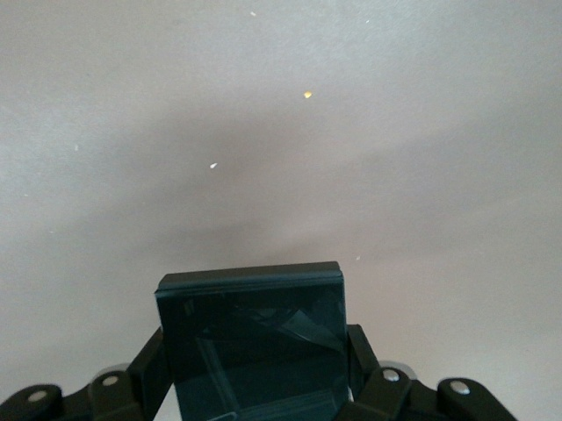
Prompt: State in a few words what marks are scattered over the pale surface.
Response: Tiny white and yellowish specks

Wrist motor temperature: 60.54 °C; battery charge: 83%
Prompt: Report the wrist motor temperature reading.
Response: 60.54 °C

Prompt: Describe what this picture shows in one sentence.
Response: A dark, glossy, rectangular object sits between black jointed parts at the bottom edge, above a plain pale grey surface with a few tiny specks on it.

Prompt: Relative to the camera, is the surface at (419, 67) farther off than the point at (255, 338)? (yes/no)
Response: Yes.

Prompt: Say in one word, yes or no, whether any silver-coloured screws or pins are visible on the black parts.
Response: Yes

